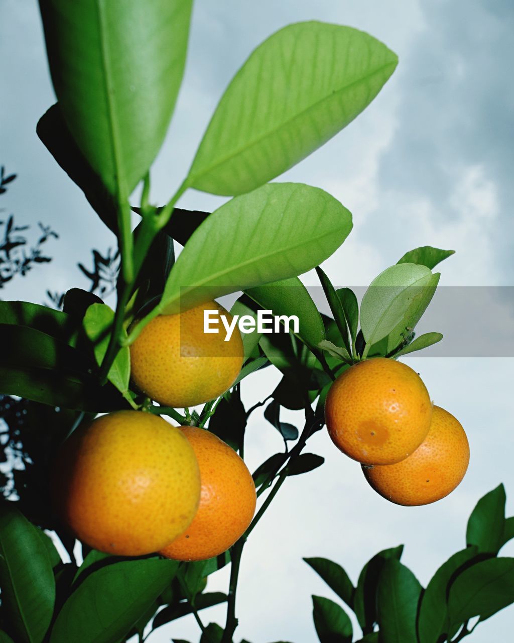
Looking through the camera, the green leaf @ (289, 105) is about 9 in away.
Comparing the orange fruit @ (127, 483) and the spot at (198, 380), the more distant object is the spot at (198, 380).
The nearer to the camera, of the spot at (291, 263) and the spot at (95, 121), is the spot at (95, 121).
